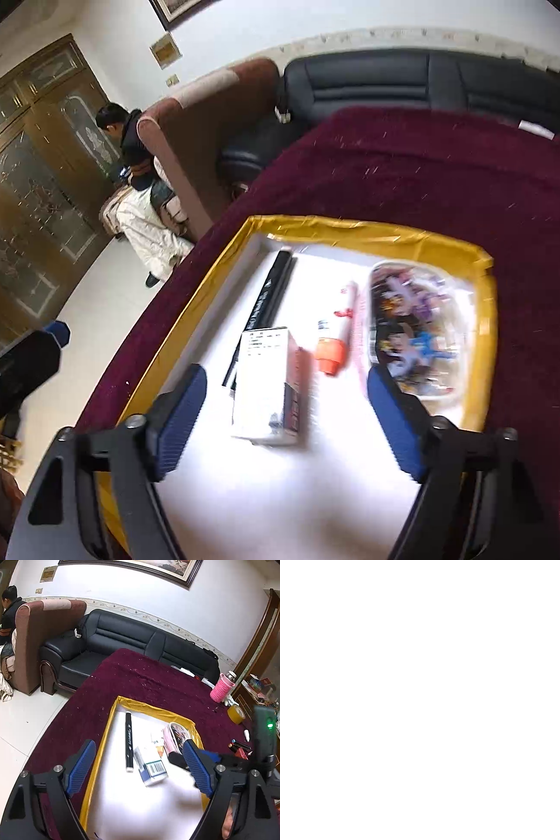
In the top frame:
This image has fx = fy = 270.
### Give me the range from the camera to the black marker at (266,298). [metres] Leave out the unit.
0.224

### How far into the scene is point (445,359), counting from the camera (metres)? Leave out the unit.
0.133

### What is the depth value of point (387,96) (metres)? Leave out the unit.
0.992

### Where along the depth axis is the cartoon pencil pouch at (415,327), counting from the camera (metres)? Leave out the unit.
0.147

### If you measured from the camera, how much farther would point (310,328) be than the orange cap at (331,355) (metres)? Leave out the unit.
0.033

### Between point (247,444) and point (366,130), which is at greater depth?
point (366,130)

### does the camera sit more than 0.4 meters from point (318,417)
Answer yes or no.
no

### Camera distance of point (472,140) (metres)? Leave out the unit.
0.308

